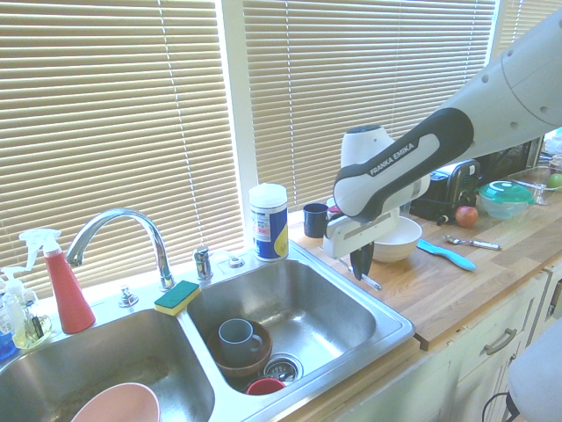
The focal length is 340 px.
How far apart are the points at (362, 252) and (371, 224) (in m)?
0.068
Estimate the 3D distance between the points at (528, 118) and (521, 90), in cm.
3.3
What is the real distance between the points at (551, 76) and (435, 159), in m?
0.137
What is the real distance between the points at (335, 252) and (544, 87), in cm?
43.9
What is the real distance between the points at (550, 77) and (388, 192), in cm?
22.1
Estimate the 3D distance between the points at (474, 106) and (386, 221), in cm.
38.4
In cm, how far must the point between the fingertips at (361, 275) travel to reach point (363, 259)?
5.4
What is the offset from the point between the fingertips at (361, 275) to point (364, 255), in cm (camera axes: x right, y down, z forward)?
0.1, -5.1, -2.8
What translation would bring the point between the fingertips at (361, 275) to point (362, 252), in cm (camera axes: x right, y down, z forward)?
-0.8, -5.9, -4.5
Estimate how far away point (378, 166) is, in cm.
49.9
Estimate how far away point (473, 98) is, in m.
0.403
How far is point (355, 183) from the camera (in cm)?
53.6
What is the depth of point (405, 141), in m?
0.458
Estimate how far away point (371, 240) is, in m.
0.753
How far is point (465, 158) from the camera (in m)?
0.434
